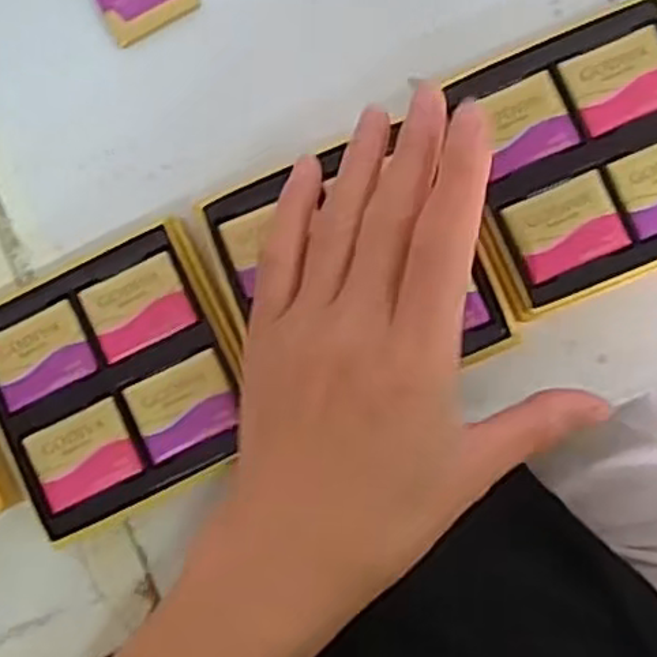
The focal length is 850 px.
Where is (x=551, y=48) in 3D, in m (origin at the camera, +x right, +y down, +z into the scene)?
(0.085, -0.107, 0.317)

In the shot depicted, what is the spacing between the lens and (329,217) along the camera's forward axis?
28.0 centimetres

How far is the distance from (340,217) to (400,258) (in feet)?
0.089

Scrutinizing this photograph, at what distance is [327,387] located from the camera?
26.4 centimetres

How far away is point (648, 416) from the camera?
0.510 meters

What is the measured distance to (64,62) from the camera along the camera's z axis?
35.4cm

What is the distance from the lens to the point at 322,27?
35.0cm

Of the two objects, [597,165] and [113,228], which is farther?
[113,228]

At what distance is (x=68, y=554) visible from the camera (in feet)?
1.165

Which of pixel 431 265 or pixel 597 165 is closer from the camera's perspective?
pixel 431 265

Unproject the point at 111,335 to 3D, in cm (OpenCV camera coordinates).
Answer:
(-8.5, 0.2, 33.2)

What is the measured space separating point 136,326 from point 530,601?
0.840 ft

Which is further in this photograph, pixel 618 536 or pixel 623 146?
pixel 618 536

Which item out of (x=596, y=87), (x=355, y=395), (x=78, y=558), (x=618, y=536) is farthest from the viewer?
(x=618, y=536)

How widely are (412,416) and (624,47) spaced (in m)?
0.167

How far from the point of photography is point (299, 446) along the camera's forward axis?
0.875 feet

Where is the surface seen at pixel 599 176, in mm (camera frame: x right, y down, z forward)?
(101, -57, 317)

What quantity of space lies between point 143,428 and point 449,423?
0.123 metres

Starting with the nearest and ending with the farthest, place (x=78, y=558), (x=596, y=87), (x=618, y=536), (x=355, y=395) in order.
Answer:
(x=355, y=395) < (x=596, y=87) < (x=78, y=558) < (x=618, y=536)

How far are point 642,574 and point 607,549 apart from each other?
0.074 feet

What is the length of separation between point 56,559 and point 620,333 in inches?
9.62

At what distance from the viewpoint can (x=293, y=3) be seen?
35.1 centimetres

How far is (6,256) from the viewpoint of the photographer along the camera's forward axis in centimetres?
36.1
